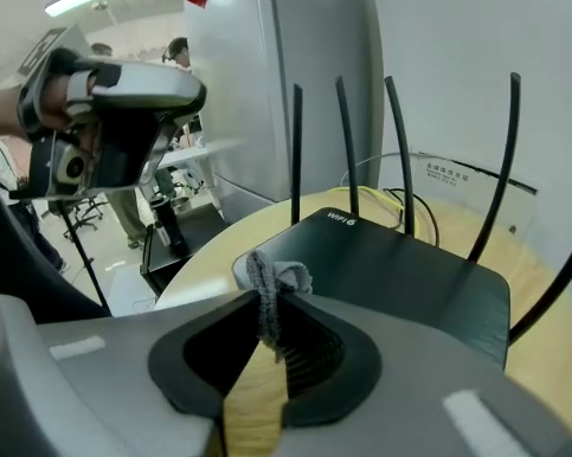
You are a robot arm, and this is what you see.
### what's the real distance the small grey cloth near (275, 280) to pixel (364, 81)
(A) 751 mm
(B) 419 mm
(A)

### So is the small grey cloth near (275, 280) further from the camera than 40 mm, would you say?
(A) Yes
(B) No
(A)

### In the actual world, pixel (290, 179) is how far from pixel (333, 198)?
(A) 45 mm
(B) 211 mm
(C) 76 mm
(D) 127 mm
(D)

